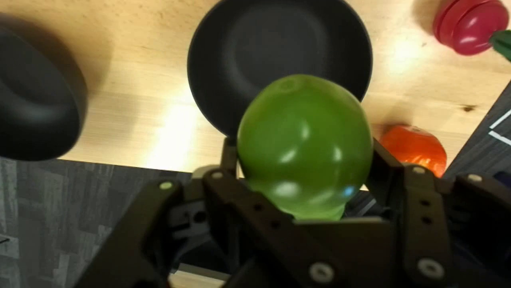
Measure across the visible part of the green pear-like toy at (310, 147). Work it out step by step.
Real size ≈ 6.4 cm
Edge pixels: (249, 105), (362, 184)
Apparent size = sqrt((362 - 249)^2 + (184 - 105)^2) = 138 px
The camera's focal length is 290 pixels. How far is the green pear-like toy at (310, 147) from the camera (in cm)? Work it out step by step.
Depth = focal length * real size / apparent size = 290 * 6.4 / 138 = 13.4 cm
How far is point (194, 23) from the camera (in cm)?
31.2
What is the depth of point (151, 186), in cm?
11.0
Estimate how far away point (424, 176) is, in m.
0.122
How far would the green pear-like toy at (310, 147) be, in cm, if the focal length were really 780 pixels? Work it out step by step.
Depth = focal length * real size / apparent size = 780 * 6.4 / 138 = 36.2 cm
